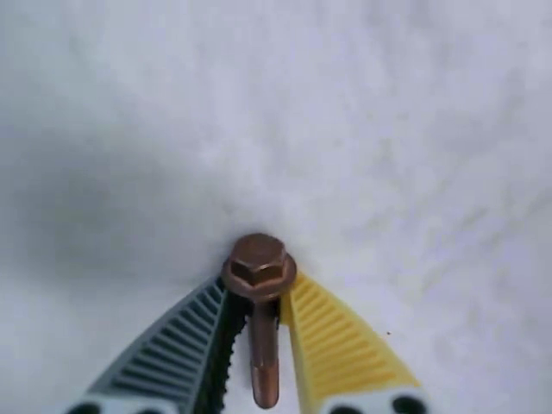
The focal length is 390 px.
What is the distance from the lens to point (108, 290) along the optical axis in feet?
0.423

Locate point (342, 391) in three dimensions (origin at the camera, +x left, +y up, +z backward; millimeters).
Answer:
(-14, -38, -81)

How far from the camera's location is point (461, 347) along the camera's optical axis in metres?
0.143

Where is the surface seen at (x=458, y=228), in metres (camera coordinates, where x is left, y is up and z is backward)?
(-0.055, -0.006, -0.119)

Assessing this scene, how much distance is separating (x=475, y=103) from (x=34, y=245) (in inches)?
5.25

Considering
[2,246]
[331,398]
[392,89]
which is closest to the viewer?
[331,398]

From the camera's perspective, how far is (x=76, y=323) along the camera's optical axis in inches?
5.33

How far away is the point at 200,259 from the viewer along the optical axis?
0.405 feet

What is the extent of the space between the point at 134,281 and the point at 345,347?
7.3 cm

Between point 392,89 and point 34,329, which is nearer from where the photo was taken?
point 392,89

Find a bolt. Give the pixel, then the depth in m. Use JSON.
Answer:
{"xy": [260, 268], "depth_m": 0.106}

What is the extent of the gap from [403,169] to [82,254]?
0.330 ft

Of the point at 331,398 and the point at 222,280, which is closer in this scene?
the point at 331,398

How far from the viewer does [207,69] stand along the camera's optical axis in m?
0.097

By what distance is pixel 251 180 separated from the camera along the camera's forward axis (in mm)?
111

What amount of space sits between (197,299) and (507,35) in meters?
0.102

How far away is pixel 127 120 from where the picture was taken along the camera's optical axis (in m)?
0.103

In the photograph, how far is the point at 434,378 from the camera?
0.150 metres
